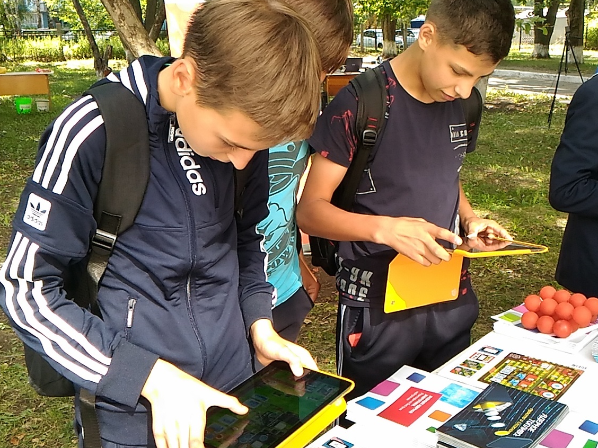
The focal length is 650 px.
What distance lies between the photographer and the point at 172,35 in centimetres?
255

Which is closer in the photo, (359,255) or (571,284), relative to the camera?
(359,255)

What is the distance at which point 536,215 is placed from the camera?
17.7 feet

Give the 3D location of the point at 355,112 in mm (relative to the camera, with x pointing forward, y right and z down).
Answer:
(1759, 155, -305)

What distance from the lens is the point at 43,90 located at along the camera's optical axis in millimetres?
11989

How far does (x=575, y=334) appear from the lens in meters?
1.78

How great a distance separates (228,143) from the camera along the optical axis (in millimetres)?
1136

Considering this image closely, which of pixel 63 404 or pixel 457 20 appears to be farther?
pixel 63 404

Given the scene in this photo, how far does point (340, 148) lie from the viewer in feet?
5.82

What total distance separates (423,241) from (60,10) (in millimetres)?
42581

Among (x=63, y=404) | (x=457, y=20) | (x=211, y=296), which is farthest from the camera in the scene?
(x=63, y=404)

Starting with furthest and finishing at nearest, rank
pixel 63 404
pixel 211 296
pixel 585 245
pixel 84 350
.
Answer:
pixel 63 404, pixel 585 245, pixel 211 296, pixel 84 350

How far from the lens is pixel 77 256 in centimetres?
114

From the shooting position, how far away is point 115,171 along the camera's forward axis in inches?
45.7

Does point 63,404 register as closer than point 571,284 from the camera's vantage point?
No

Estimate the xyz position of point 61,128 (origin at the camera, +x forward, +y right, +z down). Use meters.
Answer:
(1.12, -0.40, -0.16)

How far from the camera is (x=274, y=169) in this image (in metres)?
1.74

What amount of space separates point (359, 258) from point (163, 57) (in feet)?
2.79

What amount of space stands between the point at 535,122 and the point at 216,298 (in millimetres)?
9192

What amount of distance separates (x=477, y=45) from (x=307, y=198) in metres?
0.63

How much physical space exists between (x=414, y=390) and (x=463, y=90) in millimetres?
791

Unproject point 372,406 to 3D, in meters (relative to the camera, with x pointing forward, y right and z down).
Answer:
(1.46, 0.17, 0.41)

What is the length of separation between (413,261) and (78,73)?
19.9 metres
